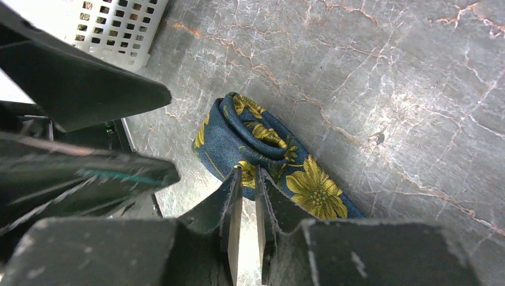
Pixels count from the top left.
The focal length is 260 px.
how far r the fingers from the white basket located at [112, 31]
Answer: 20.3 cm
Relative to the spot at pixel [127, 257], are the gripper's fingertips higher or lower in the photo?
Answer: higher
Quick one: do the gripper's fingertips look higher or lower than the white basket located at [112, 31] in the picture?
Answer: lower
